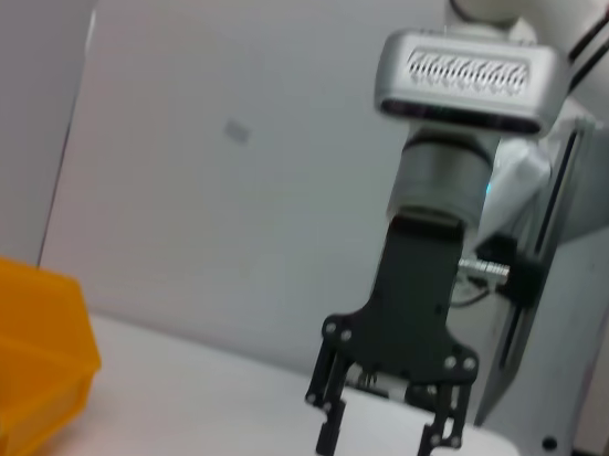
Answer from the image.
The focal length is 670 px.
1. Estimate the true distance between pixel (213, 112) and pixel (556, 168). I need it in inches. A rough figure will do. Tell me briefly.
approx 58 in
2. Who's closer to the camera, pixel (556, 168) or pixel (213, 112)? Answer in a sentence.
The nearer one is pixel (213, 112).
3. I'd like to know which is nearer the camera: pixel (274, 380) or pixel (46, 370). Tell me briefly.
Pixel (46, 370), it seems.
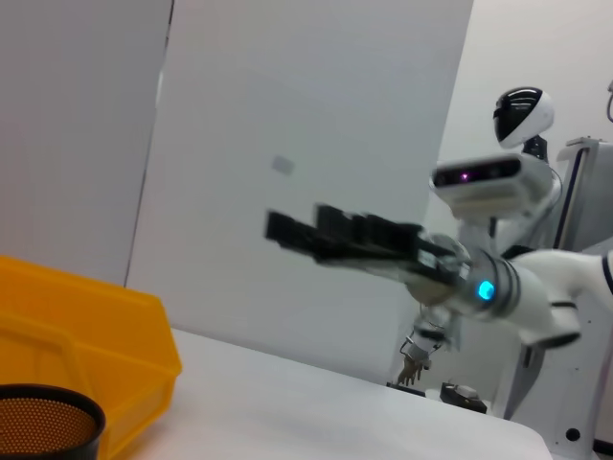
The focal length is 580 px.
4. Estimate the true distance between pixel (176, 33) and pixel (487, 356). I need it in inches. A rough figure will do. Tell me briefly.
approx 80 in
5. Who's closer to the camera, pixel (487, 356) or pixel (374, 124)? Answer in a sentence.
The nearer one is pixel (374, 124).
6. I'd like to know which is nearer the camera: pixel (397, 295) or pixel (514, 252). Tell me briefly.
Pixel (397, 295), it seems.
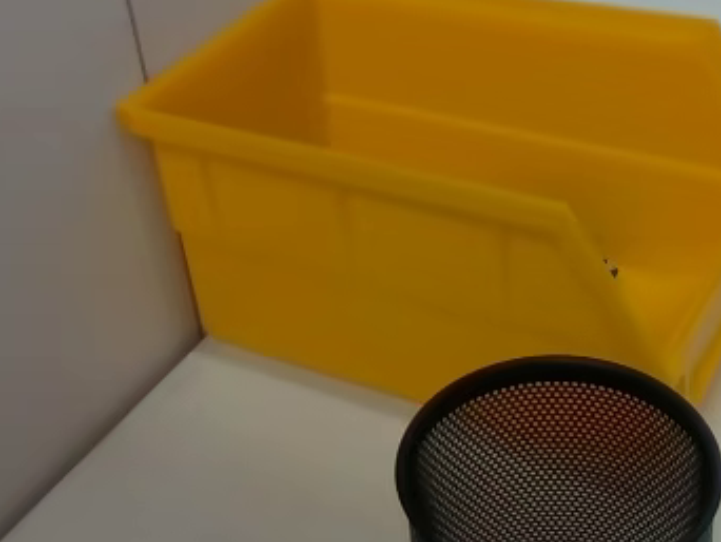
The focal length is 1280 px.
7. Estimate the true distance between pixel (614, 182) and pixel (365, 237). I need it in inches. A rough figure will do. Tell me briefly.
approx 5 in
8. Who's closer to the camera, pixel (374, 262) or pixel (614, 182)? Answer in a sentence.
The nearer one is pixel (374, 262).
